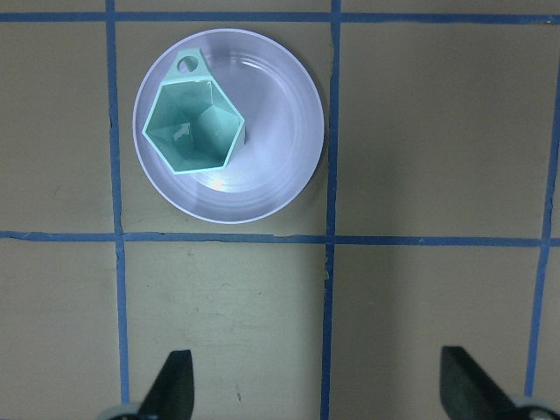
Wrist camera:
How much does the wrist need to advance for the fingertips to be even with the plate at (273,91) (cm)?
29.7
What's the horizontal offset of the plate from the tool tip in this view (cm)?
left: 2.2
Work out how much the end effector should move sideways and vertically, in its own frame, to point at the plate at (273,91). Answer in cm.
left: 2.2; up: 15.7
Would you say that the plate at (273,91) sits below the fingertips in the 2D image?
no
